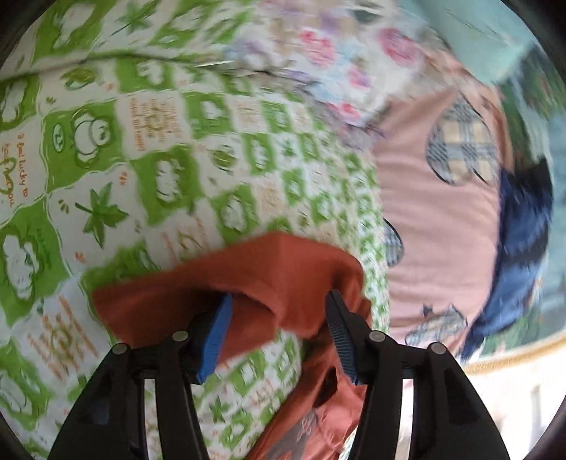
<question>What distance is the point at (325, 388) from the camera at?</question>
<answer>Roughly 25.9 centimeters from the viewpoint.</answer>
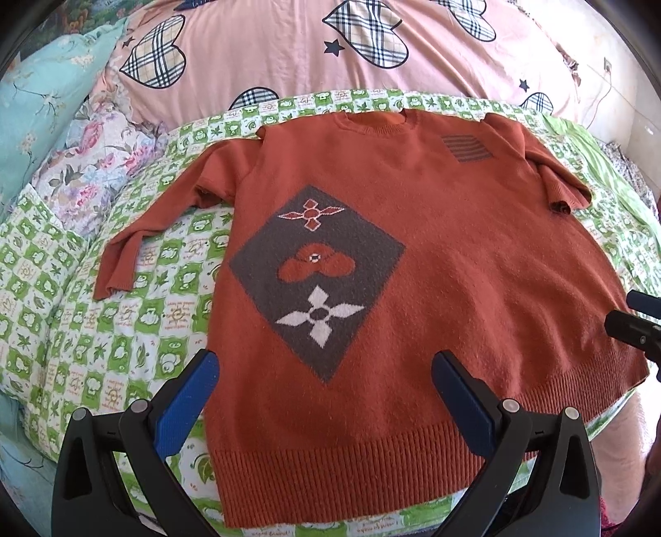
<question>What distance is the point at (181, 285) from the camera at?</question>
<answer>Roughly 25.1 centimeters from the viewpoint.</answer>
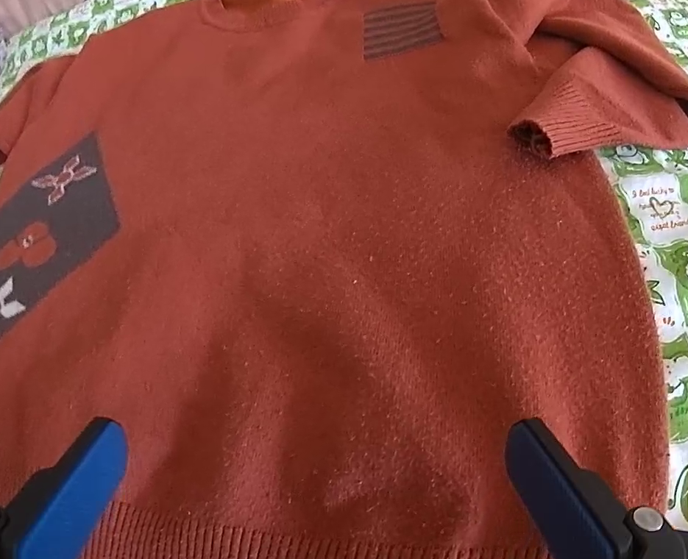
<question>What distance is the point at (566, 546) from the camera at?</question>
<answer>Roughly 7.6 centimeters from the viewpoint.</answer>
